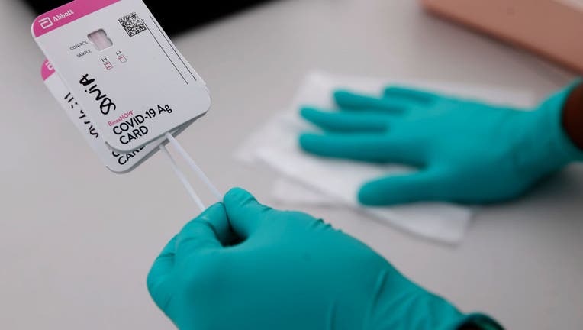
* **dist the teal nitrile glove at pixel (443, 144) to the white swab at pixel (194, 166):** 24.8 cm
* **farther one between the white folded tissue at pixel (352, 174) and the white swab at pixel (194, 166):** the white folded tissue
